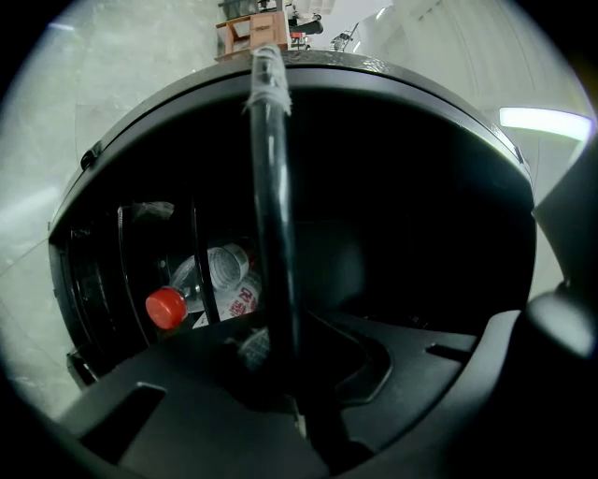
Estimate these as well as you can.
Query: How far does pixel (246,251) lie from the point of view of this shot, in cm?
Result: 23.9 centimetres
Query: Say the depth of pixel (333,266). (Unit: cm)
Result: 36.3 centimetres
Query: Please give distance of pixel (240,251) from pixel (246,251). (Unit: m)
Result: 0.023 metres
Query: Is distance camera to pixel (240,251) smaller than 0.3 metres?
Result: Yes
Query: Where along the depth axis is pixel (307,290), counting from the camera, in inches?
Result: 14.3 inches
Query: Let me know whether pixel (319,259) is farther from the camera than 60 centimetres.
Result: No
